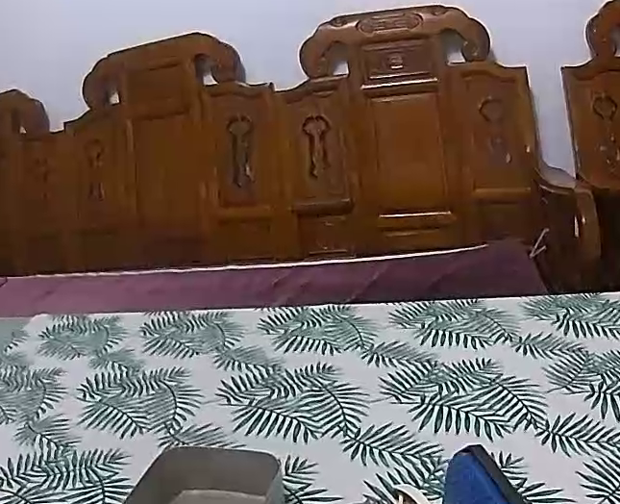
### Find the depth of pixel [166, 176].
approximately 1712 millimetres

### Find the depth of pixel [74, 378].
approximately 812 millimetres

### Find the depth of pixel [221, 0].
approximately 1618 millimetres

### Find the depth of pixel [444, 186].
approximately 1539 millimetres

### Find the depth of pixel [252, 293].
approximately 1407 millimetres

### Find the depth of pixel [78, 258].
approximately 1787 millimetres

